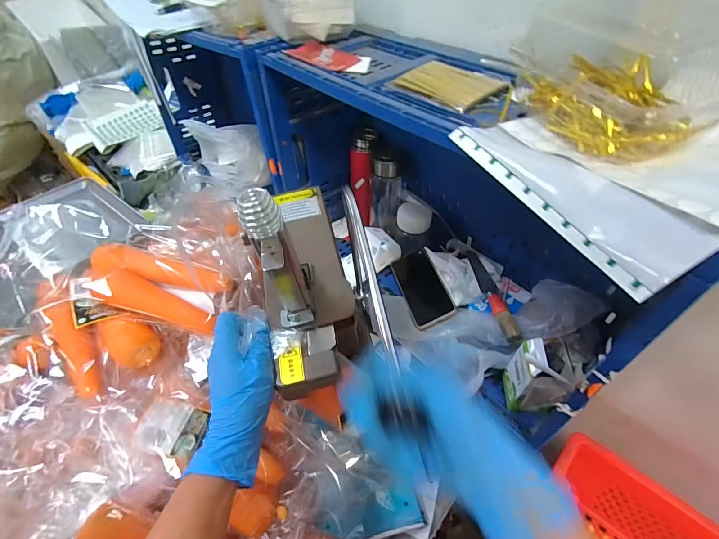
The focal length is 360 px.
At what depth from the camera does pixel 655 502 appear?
51.7cm

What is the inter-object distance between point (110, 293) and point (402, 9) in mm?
595

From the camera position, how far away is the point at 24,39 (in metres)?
1.446

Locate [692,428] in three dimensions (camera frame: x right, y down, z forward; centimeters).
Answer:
(53.3, 25.4, 57.1)

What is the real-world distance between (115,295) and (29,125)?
1.699 metres

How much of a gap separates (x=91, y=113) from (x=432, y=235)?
138.2cm

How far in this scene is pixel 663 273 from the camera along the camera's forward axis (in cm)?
23.7

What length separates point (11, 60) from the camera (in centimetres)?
141.4

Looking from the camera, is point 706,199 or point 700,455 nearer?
point 706,199

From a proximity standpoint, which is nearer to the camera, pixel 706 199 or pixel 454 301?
pixel 706 199

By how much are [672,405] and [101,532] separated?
786 mm

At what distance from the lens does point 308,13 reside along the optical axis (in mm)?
506

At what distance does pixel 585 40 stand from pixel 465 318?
0.398 m

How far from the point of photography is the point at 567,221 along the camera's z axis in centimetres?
27.6

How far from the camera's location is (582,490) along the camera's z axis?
61.2 cm

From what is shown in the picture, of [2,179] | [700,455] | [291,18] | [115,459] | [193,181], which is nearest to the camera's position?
[115,459]

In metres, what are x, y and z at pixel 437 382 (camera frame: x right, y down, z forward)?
(0.127, 0.184, 0.581)

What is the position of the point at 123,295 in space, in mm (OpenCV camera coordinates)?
(-307, 34, 465)

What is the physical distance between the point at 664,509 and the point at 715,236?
512 millimetres

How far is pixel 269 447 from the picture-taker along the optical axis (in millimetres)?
428

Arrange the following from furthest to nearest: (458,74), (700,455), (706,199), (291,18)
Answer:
1. (700,455)
2. (291,18)
3. (458,74)
4. (706,199)

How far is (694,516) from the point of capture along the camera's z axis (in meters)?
0.484

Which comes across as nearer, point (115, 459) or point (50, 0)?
point (115, 459)
